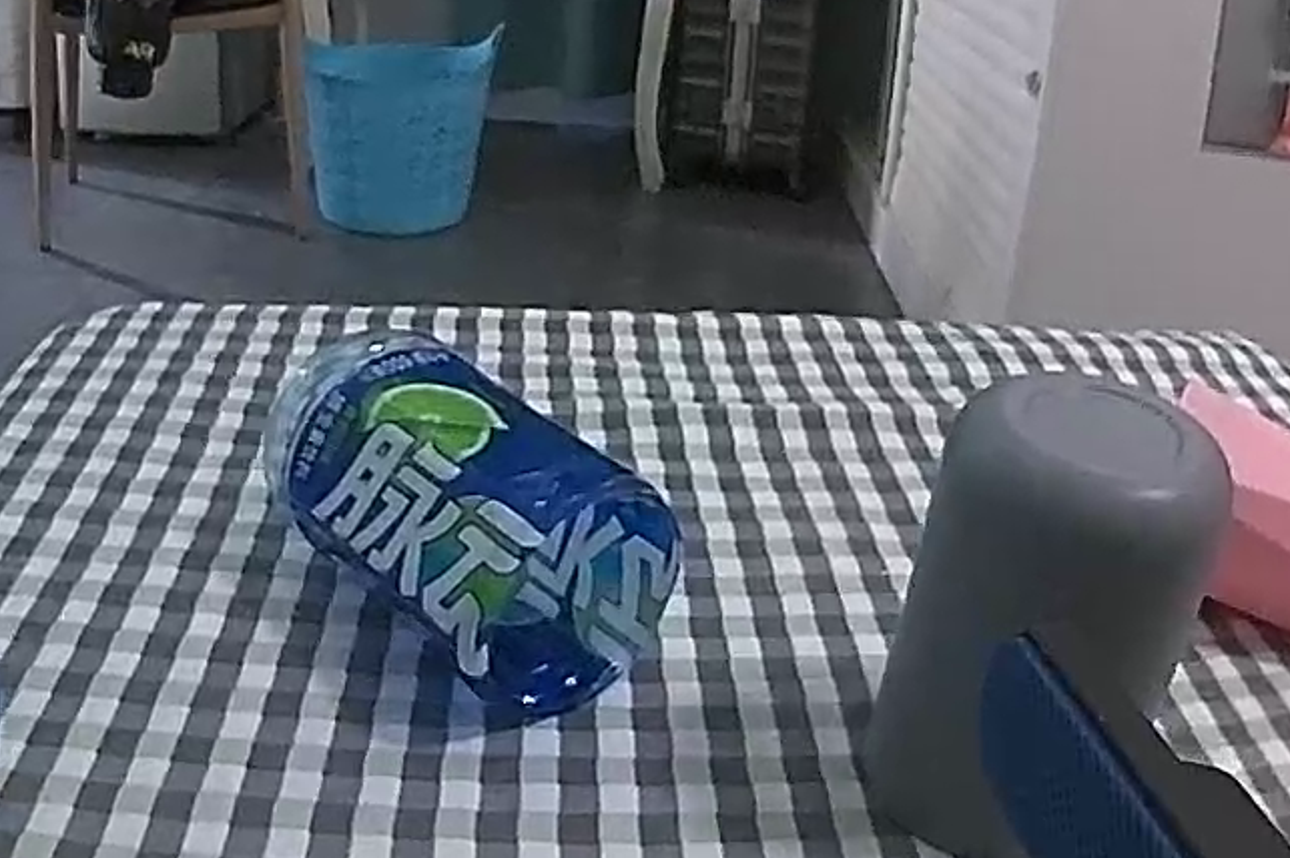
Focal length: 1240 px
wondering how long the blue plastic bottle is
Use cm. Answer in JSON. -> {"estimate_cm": 12.6}
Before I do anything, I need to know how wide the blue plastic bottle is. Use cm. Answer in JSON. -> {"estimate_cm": 6.3}
